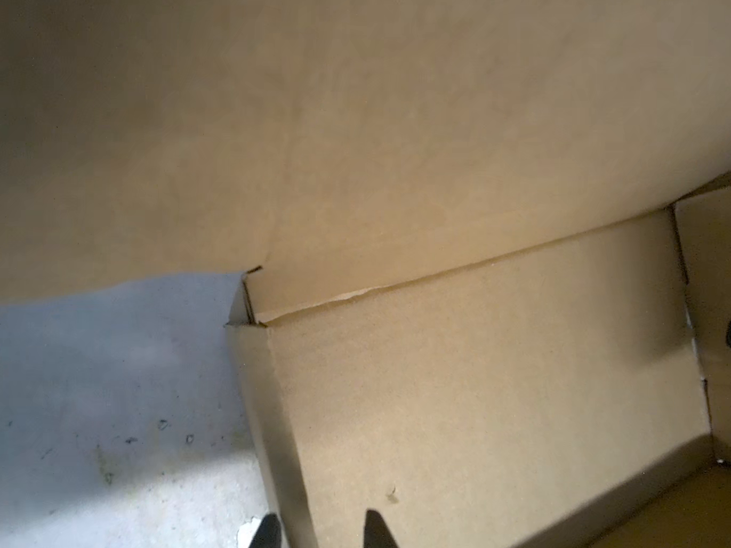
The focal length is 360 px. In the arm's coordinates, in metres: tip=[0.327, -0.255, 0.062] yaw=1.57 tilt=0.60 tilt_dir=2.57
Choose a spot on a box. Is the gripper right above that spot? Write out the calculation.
Box: pixel (583, 462)
Where the gripper would land: (299, 505)
Gap right in the picture: about 0.163 m
Gap up in the picture: about -0.016 m (measured in the arm's xy plane; from this camera angle, the point appears above the landing spot)
Picture right, in the arm's axes = (cos(yaw), sin(yaw)) = (cos(1.57), sin(1.57)) = (0.001, 1.000)
Picture up, in the arm's axes = (-sin(yaw), cos(yaw)) = (-1.000, 0.001)
Move = gap right * picture right + gap up * picture up = 0.163 * (0.001, 1.000) + (-0.016) * (-1.000, 0.001) = (0.016, 0.163) m
Goal = tip + move = (0.327, -0.255) + (0.016, 0.163) = (0.343, -0.092) m
Distance to move = sqrt(0.016^2 + 0.163^2) = 0.164 m
Lined up (within 0.02 m)? 0.164 >= 0.02, so no
